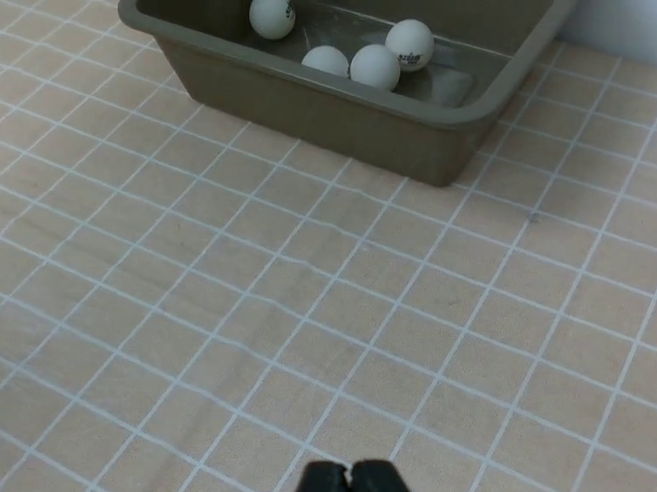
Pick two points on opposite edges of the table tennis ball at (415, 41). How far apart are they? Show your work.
Physical size: about 3.3 cm
Endpoints: (395, 54), (430, 32)
Size in pixels = sqrt((430 - 395)^2 + (54 - 32)^2) = 41 px
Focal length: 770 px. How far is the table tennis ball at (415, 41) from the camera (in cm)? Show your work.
Depth = focal length * physical size / size in pixels = 770 * 3.3 / 41 = 62.0 cm
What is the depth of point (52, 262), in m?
0.548
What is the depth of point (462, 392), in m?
0.462
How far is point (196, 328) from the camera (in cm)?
50.5
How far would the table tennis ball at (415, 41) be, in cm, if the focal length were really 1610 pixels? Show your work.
Depth = focal length * physical size / size in pixels = 1610 * 3.3 / 41 = 129.6 cm
